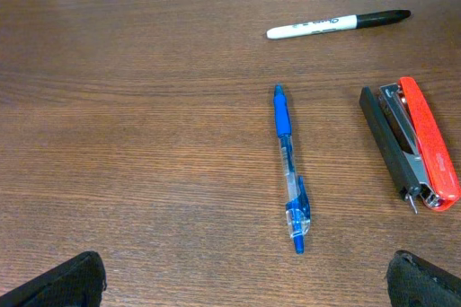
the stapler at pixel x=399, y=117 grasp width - 3.9 centimetres.
